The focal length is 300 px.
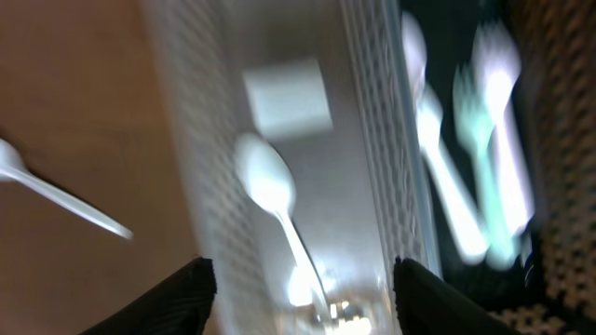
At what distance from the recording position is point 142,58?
0.245m

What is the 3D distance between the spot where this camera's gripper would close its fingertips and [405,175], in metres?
0.125

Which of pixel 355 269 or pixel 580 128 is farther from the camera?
pixel 355 269

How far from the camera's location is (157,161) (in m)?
0.252

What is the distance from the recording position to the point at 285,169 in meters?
0.250

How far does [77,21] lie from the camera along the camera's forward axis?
0.242 m

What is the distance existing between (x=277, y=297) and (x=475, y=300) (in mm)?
168

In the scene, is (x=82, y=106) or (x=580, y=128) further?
(x=82, y=106)

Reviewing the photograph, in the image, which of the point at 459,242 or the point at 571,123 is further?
the point at 459,242

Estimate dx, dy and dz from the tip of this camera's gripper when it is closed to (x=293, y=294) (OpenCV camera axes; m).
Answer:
(-0.004, 0.075, 0.164)

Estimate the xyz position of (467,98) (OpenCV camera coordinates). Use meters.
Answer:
(0.134, -0.055, 0.239)

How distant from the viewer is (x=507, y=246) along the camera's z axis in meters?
0.245

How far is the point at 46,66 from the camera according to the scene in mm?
245

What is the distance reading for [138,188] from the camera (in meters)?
0.254

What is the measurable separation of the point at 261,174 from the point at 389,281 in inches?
5.58

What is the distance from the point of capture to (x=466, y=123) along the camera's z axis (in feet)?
0.781

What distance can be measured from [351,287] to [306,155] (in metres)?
0.119

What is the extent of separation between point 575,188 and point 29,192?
1.384ft

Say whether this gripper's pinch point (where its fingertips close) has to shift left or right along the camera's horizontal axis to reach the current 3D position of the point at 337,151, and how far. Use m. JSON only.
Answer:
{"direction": "right", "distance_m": 0.032}

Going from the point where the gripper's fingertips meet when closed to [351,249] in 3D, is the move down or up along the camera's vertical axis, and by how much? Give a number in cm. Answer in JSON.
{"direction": "down", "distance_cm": 3.6}

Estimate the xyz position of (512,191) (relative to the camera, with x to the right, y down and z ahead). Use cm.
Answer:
(17.1, 1.9, 24.1)

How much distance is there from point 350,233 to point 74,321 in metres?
0.255

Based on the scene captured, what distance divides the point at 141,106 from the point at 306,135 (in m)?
0.139

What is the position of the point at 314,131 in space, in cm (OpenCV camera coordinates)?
(1.2, -2.9, 24.7)

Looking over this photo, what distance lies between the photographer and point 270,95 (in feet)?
0.805
